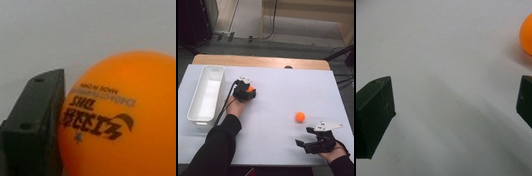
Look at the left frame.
[INFO] estimated depth of the orange ping-pong ball near column 142, row 137: 6.3 centimetres
[INFO] the orange ping-pong ball near column 142, row 137 / the surface at column 117, row 148 distance: 0.5 centimetres
[INFO] the surface at column 121, row 91 camera distance: 6.6 centimetres
